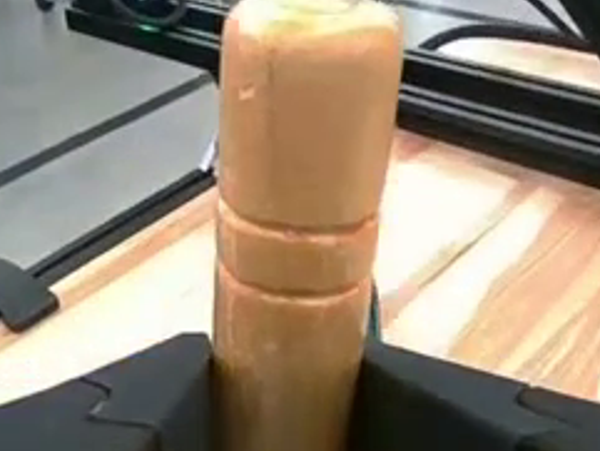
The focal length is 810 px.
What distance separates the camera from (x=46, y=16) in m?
3.146

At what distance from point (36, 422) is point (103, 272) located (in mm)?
343

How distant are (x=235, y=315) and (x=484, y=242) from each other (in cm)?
33.5

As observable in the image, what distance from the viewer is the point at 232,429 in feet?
0.305

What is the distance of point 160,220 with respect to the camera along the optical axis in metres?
0.433

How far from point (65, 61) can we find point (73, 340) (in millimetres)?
2593

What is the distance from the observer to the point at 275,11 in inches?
3.10

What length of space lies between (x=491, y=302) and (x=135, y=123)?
2.086 metres

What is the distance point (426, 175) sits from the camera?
463mm

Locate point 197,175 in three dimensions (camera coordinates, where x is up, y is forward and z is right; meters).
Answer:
(0.029, 0.471, -0.061)

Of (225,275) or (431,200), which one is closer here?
(225,275)

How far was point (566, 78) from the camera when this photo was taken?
0.536 metres

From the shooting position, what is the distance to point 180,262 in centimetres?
40.0

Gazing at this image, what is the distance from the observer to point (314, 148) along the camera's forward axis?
8.1cm

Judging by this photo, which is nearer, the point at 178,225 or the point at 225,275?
the point at 225,275

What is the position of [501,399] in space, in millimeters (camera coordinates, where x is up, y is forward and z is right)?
(-15, 73, 17)

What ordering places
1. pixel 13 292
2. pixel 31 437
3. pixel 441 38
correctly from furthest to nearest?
pixel 441 38
pixel 13 292
pixel 31 437

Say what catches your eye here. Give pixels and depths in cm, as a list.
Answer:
- wooden handle [304,230]: 8.4 cm
